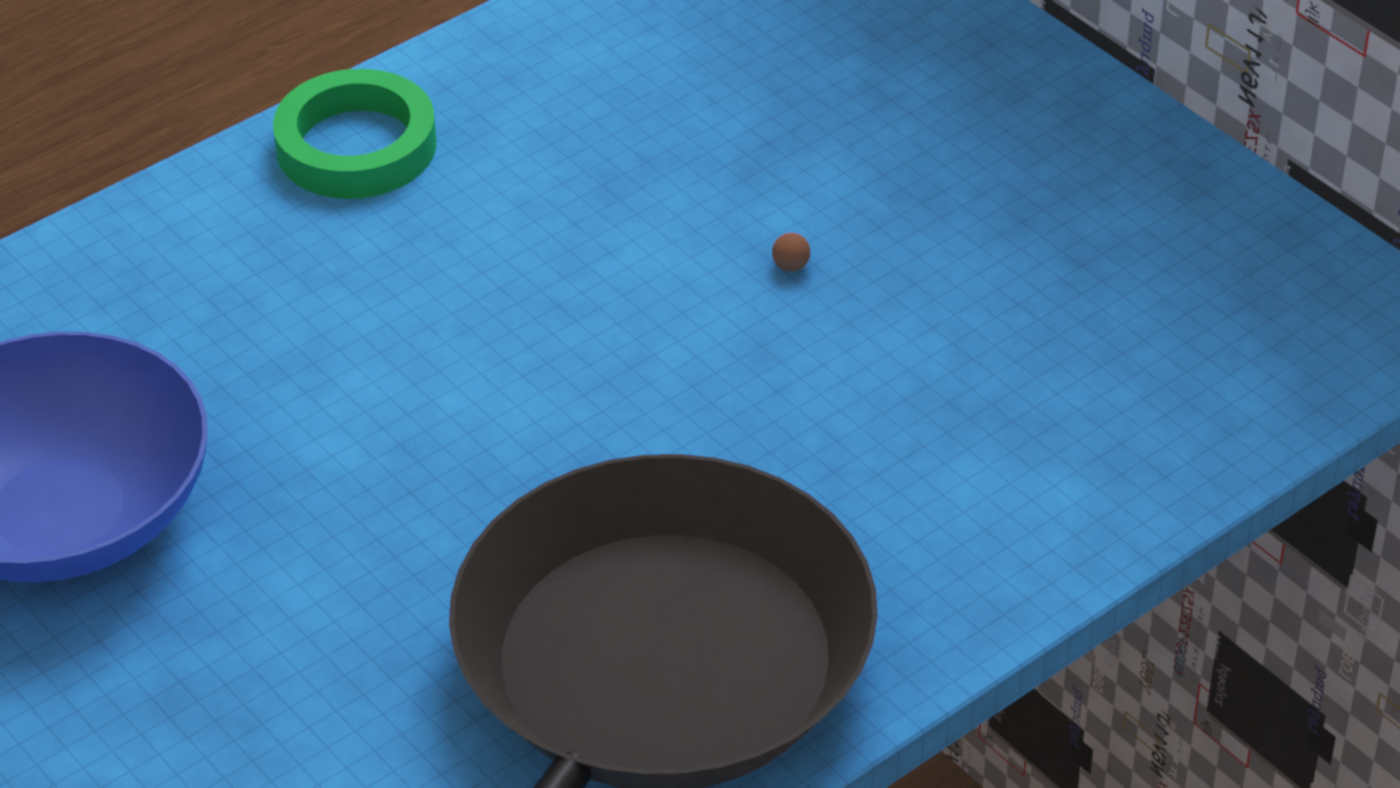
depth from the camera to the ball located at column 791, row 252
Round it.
2.0 m.
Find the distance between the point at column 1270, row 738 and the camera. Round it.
2.4 m.
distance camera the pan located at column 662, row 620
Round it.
1.8 m.
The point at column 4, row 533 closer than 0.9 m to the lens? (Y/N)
N.
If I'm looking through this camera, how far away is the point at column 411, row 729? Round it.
1.8 m.
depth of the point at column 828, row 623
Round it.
1.8 m.
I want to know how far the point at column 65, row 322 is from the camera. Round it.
2.0 m.
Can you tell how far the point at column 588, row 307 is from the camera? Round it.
2.0 m.
